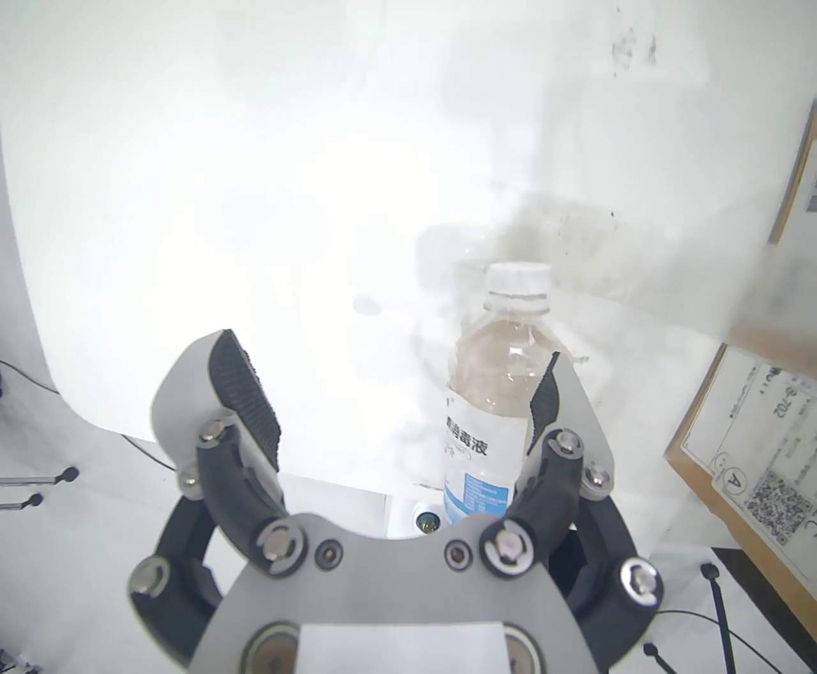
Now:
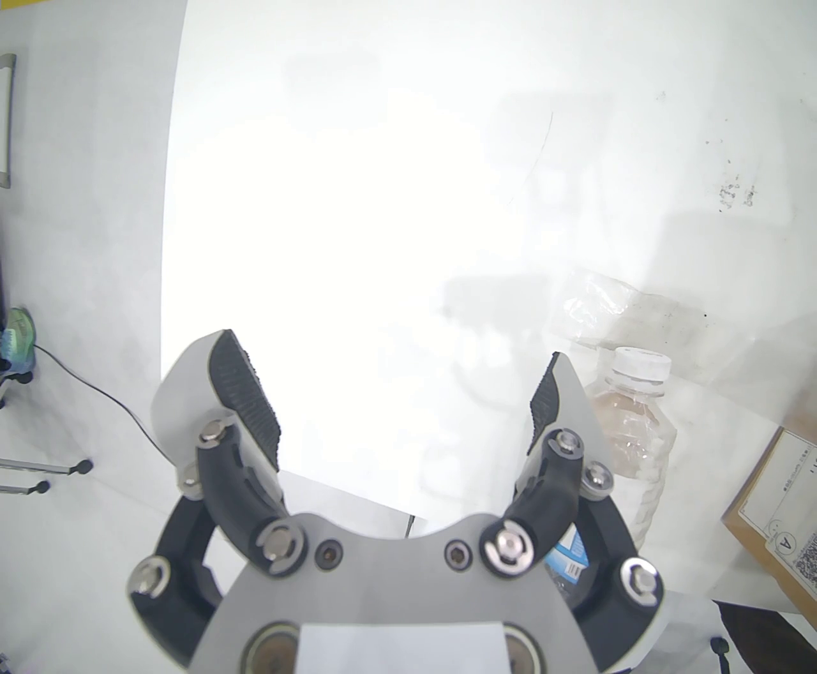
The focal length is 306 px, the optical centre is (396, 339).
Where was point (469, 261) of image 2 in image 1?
[322, 184]
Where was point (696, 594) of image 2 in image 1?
[654, 538]
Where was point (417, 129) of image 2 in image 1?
[232, 30]
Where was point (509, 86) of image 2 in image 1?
out of view
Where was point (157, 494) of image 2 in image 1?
[146, 493]
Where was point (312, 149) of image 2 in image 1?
[128, 79]
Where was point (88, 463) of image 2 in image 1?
[73, 470]
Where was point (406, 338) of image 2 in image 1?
[275, 288]
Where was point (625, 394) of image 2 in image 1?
[507, 318]
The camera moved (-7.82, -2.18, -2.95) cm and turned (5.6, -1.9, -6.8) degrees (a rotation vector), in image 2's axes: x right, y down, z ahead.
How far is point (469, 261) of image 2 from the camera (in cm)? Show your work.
In image 1: (322, 184)
Lens distortion: small
Corrected for the turn = (322, 184) rotated by (-5.6, 1.9, 6.8) degrees = (352, 214)
Shift in x = 352 − 469 = -117 px
Pixels from centre = 352 − 396 = -44 px
Depth = (focal length × move right − pixels from centre × move ahead) / shift = (306 × (-7.82) − (-44) × (-2.95)) / (-117) = (-2392.92 − 129.8) / (-117) = -2522.72 / (-117) = 21.6 cm
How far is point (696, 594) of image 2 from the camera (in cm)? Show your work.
In image 1: (654, 538)
Lens distortion: too large to triangulate
Depth by eye ≈ 24.4 cm
